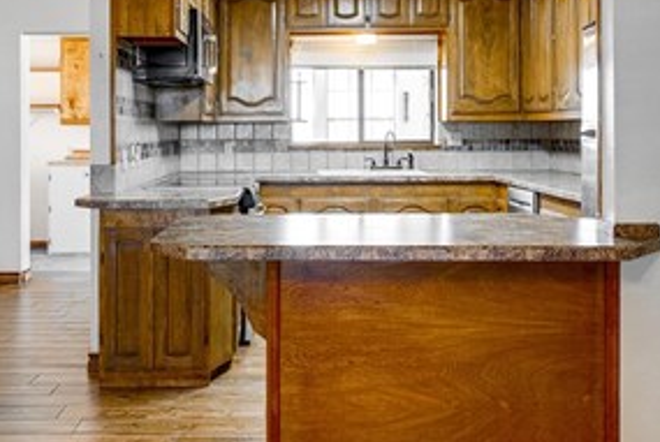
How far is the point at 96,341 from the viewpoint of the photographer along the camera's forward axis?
4.13 m

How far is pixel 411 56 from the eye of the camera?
6479 mm

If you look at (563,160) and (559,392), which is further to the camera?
(563,160)

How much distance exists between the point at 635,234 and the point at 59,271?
547 cm

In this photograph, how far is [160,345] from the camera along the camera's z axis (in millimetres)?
3989

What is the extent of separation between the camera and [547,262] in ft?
8.14

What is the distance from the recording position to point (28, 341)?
187 inches

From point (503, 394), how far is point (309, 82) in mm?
4243

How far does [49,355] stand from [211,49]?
6.58 ft

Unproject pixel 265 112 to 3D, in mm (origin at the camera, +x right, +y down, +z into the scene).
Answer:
(-476, -793, 5966)

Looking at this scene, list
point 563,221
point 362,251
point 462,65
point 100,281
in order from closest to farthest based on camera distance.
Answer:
point 362,251 < point 563,221 < point 100,281 < point 462,65

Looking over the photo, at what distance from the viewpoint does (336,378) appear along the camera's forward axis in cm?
254

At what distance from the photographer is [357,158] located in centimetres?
642

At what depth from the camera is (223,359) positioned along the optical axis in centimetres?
424

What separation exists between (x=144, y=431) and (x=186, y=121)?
2.75 m

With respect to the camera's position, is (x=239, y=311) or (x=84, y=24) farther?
(x=84, y=24)

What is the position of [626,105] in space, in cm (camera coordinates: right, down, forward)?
(87, -35, 253)

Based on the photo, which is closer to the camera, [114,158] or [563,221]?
[563,221]

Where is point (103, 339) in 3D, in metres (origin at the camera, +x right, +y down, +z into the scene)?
(-1.09, 0.56, 3.99)

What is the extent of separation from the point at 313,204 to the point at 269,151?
75cm

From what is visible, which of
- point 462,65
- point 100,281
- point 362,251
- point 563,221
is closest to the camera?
point 362,251

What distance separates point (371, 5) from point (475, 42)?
0.79m

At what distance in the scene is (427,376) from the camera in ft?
8.39
